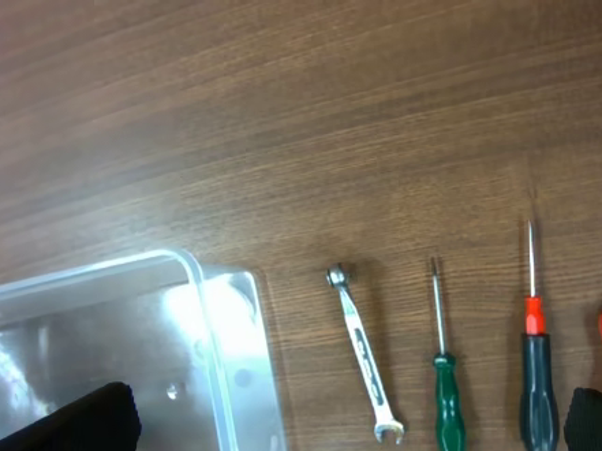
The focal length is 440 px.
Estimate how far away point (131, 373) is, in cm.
35.5
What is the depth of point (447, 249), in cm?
30.4
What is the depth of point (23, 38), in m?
0.40
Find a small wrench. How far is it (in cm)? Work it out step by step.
Pixel: (365, 351)
Endpoints: (329, 271), (389, 431)
Size in the image = sqrt((389 - 329)^2 + (431 - 271)^2) = 171 px
Real size ≈ 11.7 cm
Distance = focal length * real size / size in the image = 440 * 11.7 / 171 = 30.1 cm
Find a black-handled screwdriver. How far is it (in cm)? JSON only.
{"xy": [539, 397], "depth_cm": 26.9}
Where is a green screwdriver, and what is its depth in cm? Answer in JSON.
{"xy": [445, 402], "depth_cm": 28.5}
